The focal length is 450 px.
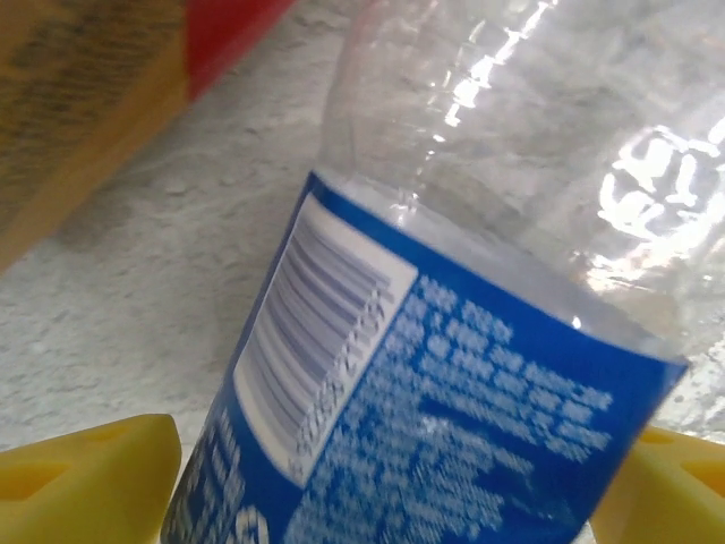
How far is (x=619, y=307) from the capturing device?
102 millimetres

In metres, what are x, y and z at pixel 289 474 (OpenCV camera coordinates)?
(-0.011, 0.028, 0.062)

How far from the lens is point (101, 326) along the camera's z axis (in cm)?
11.7

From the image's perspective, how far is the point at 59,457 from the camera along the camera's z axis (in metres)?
0.071

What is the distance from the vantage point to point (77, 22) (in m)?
0.055

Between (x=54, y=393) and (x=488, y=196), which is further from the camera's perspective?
(x=54, y=393)

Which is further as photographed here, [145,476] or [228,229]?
[228,229]

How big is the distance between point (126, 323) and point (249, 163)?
5.5 centimetres

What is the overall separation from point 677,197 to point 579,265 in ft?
0.081

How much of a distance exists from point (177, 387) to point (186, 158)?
2.38 inches

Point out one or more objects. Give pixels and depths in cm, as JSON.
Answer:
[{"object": "blue-labelled bottle", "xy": [476, 476], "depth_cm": 5.8}]

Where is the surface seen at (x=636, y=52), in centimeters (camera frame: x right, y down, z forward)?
(5.5, -4.5, 9.0)

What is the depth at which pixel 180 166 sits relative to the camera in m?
0.105

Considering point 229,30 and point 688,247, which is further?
point 688,247

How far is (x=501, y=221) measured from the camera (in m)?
0.101

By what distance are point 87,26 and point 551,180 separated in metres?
0.087

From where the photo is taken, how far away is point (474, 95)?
0.095 metres

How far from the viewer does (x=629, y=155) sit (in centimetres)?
9.5
